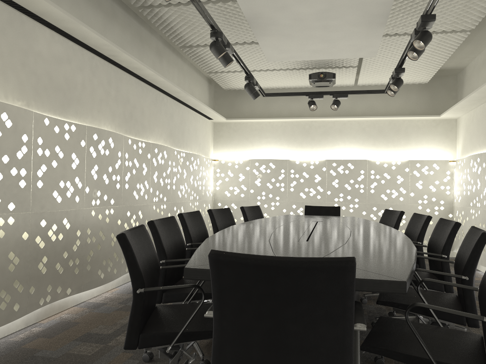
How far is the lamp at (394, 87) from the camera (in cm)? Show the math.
Endpoints: (397, 77), (392, 96)
Physical size ≈ 20.1 cm
Apparent size = √((397 − 392)² + (96 − 77)²) = 20 px
Focal length ≈ 420 px
Depth = focal length × physical size ÷ apparent size = 420 × 20.1 ÷ 20 = 422.1 cm
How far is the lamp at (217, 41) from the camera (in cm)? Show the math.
Endpoints: (213, 28), (218, 59)
Physical size ≈ 23.0 cm
Apparent size = √((218 − 213)² + (59 − 28)²) = 31 px
Depth = focal length × physical size ÷ apparent size = 420 × 23.0 ÷ 31 = 311.6 cm
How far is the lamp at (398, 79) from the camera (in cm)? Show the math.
Endpoints: (398, 67), (395, 92)
Physical size ≈ 23.1 cm
Apparent size = √((398 − 395)² + (92 − 67)²) = 25 px
Depth = focal length × physical size ÷ apparent size = 420 × 23.1 ÷ 25 = 388.1 cm
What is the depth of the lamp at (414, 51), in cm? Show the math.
Endpoints: (416, 29), (408, 58)
Physical size ≈ 21.7 cm
Apparent size = √((416 − 408)² + (58 − 29)²) = 30 px
Depth = focal length × physical size ÷ apparent size = 420 × 21.7 ÷ 30 = 303.8 cm
